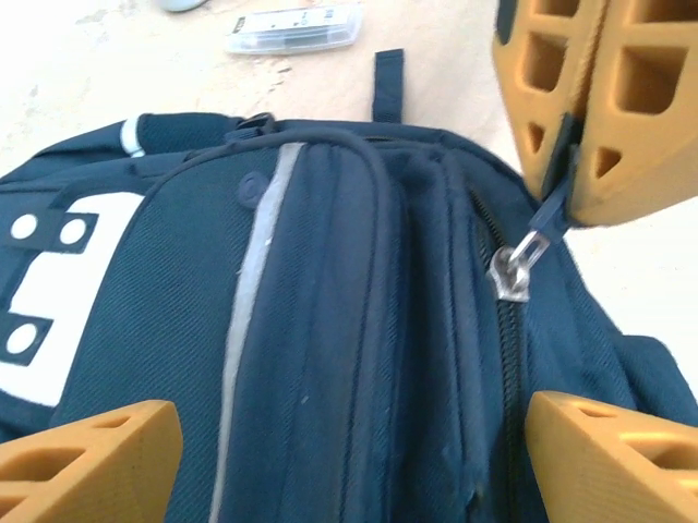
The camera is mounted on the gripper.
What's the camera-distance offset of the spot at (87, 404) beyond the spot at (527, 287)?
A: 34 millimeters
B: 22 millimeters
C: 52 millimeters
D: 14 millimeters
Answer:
C
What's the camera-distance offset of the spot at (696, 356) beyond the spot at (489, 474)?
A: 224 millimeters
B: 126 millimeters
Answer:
B
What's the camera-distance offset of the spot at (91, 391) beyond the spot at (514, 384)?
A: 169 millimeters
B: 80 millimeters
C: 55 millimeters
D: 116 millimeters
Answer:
C
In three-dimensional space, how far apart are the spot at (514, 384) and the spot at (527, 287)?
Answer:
22 millimeters
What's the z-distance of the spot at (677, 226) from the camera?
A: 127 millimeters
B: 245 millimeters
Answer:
B
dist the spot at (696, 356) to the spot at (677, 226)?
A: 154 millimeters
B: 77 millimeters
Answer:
B
